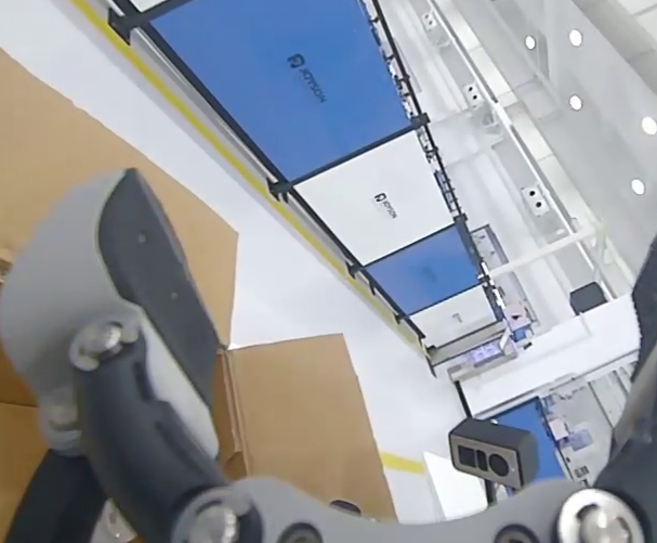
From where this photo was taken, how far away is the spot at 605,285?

Around 6.384 m.

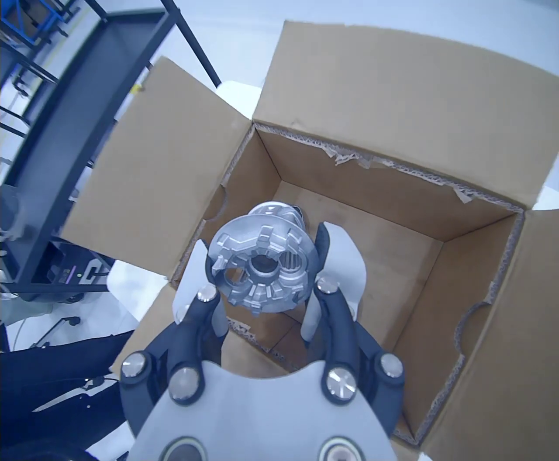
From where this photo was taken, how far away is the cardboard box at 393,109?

Around 0.203 m.

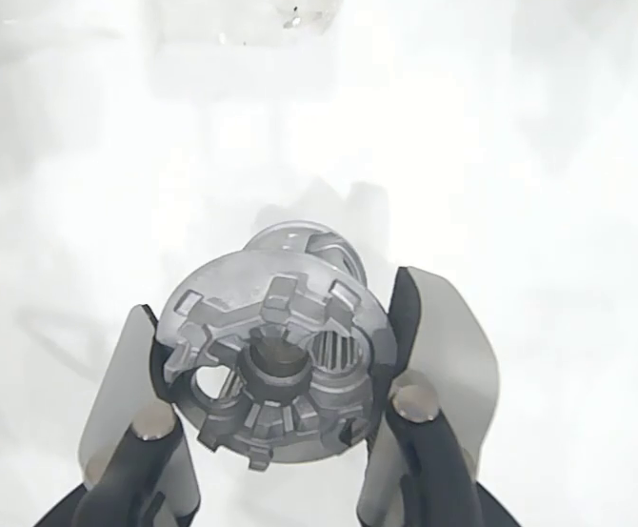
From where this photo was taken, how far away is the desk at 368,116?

Around 0.169 m.

